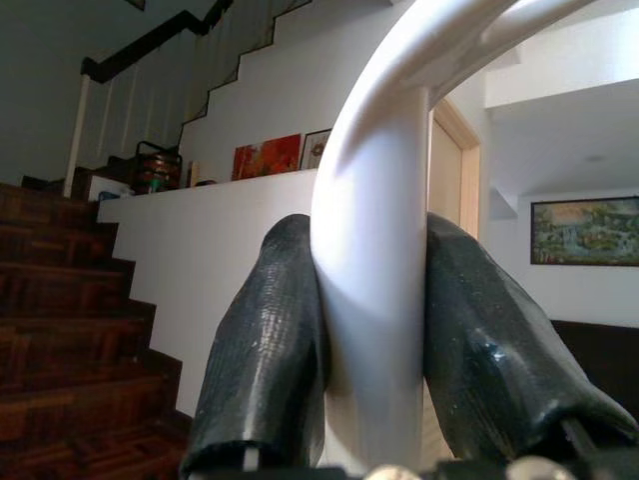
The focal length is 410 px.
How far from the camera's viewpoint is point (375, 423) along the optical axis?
75 millimetres

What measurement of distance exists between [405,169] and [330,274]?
2.2 centimetres

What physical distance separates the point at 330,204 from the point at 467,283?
2.6cm

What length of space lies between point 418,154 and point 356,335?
3.3cm

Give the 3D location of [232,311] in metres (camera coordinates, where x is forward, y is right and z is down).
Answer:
(0.063, -0.014, 0.012)

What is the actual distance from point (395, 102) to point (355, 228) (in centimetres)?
2.1

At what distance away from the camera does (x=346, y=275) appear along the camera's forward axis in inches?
2.69

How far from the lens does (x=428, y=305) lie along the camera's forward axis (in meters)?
0.071

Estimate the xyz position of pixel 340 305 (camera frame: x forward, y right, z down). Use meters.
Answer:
(0.069, 0.003, 0.012)

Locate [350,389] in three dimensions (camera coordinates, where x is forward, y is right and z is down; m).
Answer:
(0.074, 0.005, 0.029)

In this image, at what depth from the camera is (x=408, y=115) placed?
6.6cm

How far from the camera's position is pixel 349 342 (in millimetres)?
71

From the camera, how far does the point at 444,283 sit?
0.067 metres

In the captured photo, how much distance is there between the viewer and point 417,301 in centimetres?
7.1

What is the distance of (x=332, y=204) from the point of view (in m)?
0.069

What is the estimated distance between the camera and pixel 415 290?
70 mm

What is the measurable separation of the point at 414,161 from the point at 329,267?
0.076 ft
